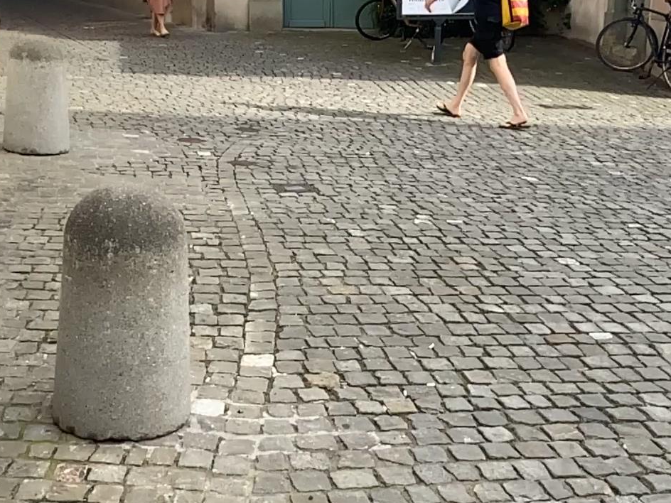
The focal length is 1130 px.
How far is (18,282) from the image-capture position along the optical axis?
4413 mm

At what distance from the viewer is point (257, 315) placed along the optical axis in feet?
13.9

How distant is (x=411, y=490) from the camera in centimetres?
295

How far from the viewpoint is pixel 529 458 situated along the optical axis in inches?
125

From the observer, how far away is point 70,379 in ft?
10.2

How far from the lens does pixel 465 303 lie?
452 centimetres

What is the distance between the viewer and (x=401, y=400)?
3.53 metres

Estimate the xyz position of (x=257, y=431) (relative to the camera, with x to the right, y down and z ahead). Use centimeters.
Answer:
(-22, 52, 323)

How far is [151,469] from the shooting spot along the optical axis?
297 cm

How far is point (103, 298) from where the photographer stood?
9.94 feet
